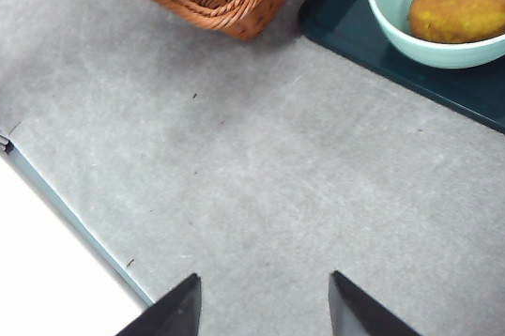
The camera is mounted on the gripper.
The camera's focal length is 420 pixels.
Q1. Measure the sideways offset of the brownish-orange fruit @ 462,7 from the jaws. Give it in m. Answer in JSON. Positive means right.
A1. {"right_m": 0.131}

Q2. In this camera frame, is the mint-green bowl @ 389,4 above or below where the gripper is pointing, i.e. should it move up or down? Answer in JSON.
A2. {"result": "up"}

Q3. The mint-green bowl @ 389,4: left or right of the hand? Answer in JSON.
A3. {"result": "right"}

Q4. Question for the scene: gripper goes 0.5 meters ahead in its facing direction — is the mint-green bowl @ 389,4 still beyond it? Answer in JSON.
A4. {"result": false}

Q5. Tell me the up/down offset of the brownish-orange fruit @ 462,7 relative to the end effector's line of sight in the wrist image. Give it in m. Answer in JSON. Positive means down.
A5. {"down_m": -0.080}

